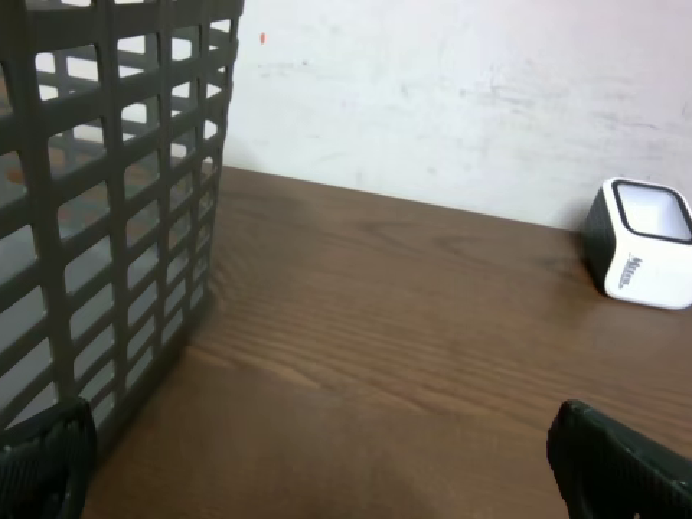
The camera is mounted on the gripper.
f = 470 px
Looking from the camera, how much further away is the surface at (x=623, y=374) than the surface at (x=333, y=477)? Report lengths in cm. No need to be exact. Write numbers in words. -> twelve centimetres
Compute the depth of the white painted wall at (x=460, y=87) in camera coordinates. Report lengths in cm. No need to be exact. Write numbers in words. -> fifty-four centimetres
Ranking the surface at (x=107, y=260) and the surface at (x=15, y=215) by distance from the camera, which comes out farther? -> the surface at (x=107, y=260)
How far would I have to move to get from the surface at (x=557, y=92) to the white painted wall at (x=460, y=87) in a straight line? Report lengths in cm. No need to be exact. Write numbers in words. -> ten centimetres
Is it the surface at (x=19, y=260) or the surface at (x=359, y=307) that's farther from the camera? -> the surface at (x=359, y=307)
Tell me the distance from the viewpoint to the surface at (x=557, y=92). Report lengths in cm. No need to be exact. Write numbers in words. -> fifty-three centimetres
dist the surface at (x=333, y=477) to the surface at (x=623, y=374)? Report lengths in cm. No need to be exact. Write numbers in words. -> twenty-six centimetres
